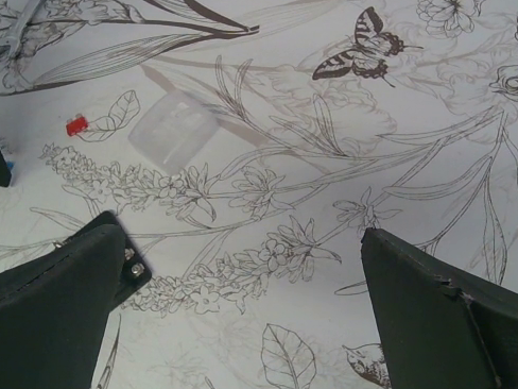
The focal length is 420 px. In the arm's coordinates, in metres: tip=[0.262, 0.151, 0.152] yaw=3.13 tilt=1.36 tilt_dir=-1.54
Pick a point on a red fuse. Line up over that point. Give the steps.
Red fuse: at (76, 124)
Where the gripper would land: (284, 312)
Gap right in the picture ~ -0.181 m
Gap up in the picture ~ 0.169 m
Picture right, in the arm's axes = (cos(yaw), sin(yaw)) = (cos(3.13), sin(3.13)) = (-1.000, 0.012)
Picture up, in the arm's axes = (-sin(yaw), cos(yaw)) = (-0.012, -1.000)
Move = gap right * picture right + gap up * picture up = -0.181 * (-1.000, 0.012) + 0.169 * (-0.012, -1.000) = (0.179, -0.171) m
Goal = tip + move = (0.262, 0.151) + (0.179, -0.171) = (0.441, -0.020) m
Distance to move = sqrt(0.179**2 + (-0.171)**2) = 0.248 m
Lined up to begin with (within 0.02 m)? 0.248 >= 0.02, so no
